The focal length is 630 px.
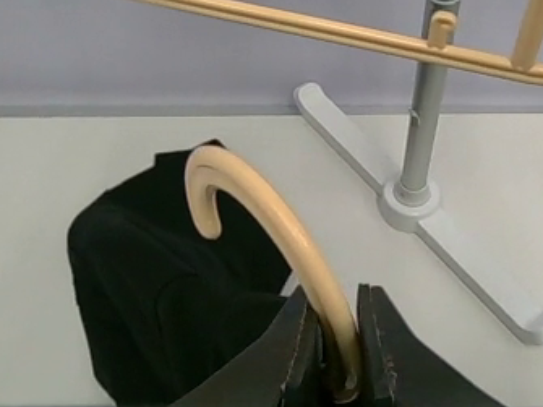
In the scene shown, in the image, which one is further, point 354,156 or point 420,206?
point 354,156

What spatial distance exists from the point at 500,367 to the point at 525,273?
10.3cm

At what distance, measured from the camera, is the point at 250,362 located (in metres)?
0.10

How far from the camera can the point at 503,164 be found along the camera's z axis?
25.79 inches

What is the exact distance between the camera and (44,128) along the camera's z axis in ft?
2.35

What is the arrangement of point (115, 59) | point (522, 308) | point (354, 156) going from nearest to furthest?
point (522, 308) < point (354, 156) < point (115, 59)

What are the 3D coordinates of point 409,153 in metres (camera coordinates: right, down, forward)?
(0.121, -0.044, 0.545)

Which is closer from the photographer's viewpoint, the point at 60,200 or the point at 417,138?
the point at 417,138

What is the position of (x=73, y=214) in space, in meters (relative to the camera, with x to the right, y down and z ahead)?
(-0.188, 0.011, 0.638)

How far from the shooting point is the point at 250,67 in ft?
2.29

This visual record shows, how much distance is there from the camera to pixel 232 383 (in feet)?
0.29

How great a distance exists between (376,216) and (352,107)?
0.530ft

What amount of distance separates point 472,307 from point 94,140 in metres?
0.43

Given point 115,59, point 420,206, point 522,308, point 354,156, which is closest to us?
point 522,308

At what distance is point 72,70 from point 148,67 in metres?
0.08

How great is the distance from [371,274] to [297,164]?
0.15 meters

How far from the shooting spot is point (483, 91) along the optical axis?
705 millimetres

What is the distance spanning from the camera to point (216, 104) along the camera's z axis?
73.5cm

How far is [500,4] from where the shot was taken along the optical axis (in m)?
0.62

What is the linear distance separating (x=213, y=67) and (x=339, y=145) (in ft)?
0.54

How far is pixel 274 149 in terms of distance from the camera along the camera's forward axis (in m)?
0.68

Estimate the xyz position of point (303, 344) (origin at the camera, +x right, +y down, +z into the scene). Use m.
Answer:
(0.006, 0.024, 0.105)
